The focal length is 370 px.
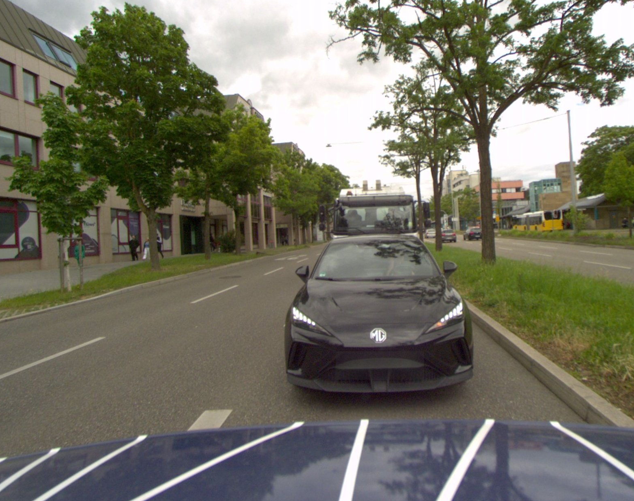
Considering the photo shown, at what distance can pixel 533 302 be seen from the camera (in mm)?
6300

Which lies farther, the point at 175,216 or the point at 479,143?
the point at 175,216

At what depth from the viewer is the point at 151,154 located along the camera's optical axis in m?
16.6

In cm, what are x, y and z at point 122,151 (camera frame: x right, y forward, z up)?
(-756, 1581, 401)

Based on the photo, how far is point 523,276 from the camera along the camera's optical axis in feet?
27.2

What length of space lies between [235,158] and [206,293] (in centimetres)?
1328

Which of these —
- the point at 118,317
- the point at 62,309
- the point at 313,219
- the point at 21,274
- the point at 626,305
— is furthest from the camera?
the point at 313,219

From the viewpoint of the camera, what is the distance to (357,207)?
9.22 m

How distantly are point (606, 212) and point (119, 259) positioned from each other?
54.1 m

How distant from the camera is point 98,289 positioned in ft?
43.6

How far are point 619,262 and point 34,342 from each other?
1871 centimetres

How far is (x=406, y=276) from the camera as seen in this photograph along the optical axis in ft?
16.7

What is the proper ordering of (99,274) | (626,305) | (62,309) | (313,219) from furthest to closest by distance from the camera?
1. (313,219)
2. (99,274)
3. (62,309)
4. (626,305)

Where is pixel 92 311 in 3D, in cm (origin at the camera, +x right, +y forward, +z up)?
(-543, 1011, -147)

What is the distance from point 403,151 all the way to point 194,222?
2363cm

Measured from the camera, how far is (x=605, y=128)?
3991 cm

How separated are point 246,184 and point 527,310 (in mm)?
24446

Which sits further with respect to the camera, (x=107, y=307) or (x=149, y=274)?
(x=149, y=274)

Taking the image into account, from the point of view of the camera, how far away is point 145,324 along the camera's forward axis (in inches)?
315

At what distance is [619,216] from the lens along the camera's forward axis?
142 ft

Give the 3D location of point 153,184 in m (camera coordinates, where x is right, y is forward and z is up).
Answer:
(-6.76, 16.76, 2.87)

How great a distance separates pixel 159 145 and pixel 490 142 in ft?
45.6
